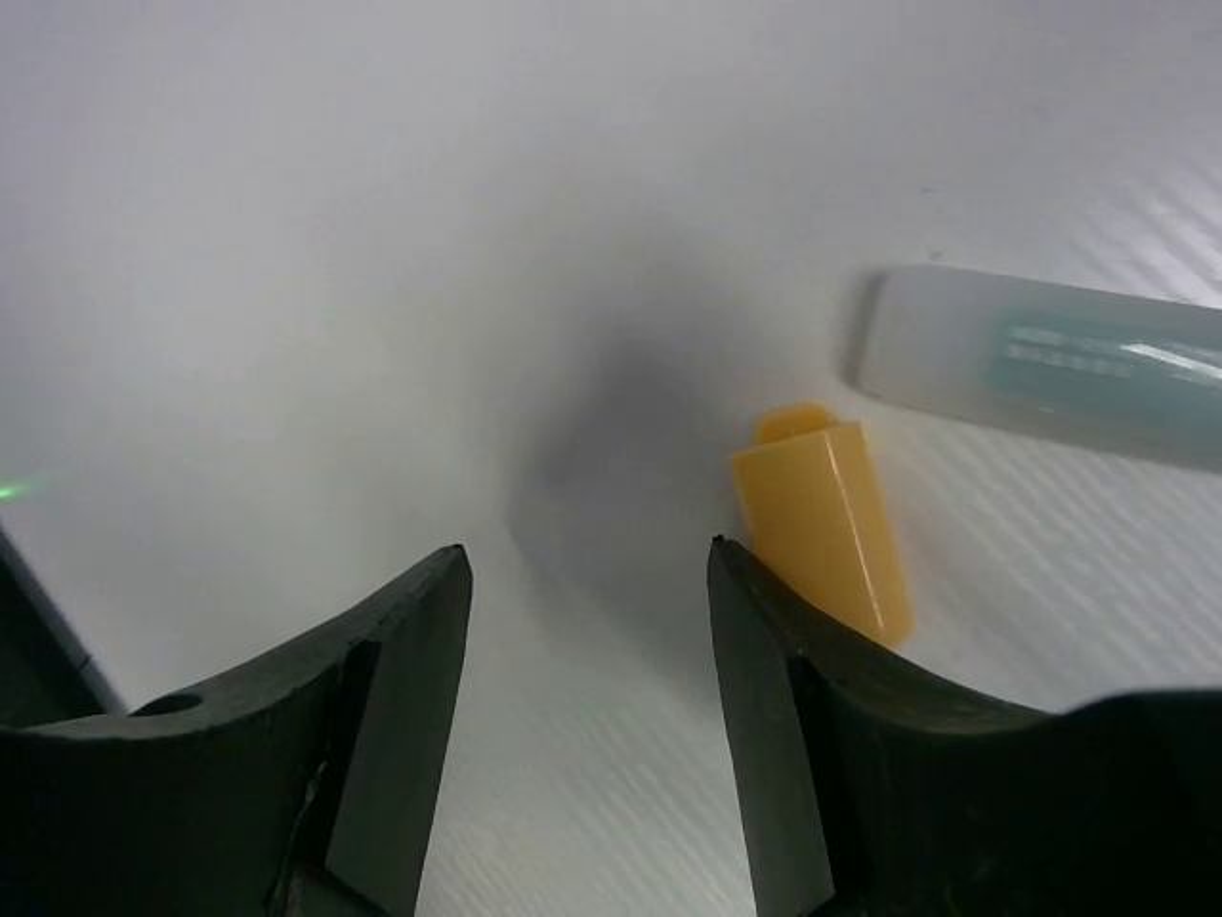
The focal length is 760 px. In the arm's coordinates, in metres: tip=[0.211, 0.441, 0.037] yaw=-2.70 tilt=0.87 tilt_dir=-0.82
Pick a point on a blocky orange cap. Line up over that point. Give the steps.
Blocky orange cap: at (825, 526)
Going straight down, the gripper lands at: (602, 554)
Error right in the image ≈ 0.047 m
Error up in the image ≈ 0.010 m
Image right, in the arm's axes = (cos(yaw), sin(yaw)) = (cos(-2.70), sin(-2.70)) = (-0.904, -0.427)
Image up, in the arm's axes = (-sin(yaw), cos(yaw)) = (0.427, -0.904)
Move = error right × image right + error up × image up = 0.047 × (-0.904, -0.427) + 0.010 × (0.427, -0.904) = (-0.038, -0.029) m
Goal = tip + move = (0.211, 0.441) + (-0.038, -0.029) = (0.173, 0.412) m
Length of the move = √((-0.038)² + (-0.029)²) = 0.048 m
Lined up before the move (within 0.02 m)? 0.048 ≥ 0.02, so no
